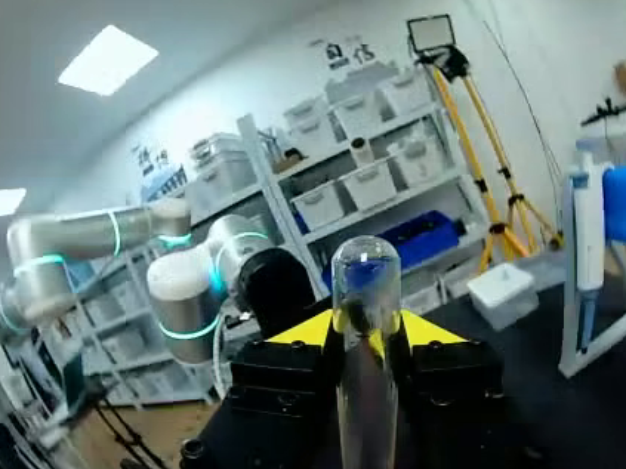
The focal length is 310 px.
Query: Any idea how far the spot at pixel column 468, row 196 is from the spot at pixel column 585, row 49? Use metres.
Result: 1.99 meters
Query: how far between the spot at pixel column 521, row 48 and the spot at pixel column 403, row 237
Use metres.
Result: 1.94 meters
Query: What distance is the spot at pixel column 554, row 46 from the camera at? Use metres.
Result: 1.76 meters
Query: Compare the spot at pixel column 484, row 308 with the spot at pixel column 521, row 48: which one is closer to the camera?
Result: The spot at pixel column 484, row 308
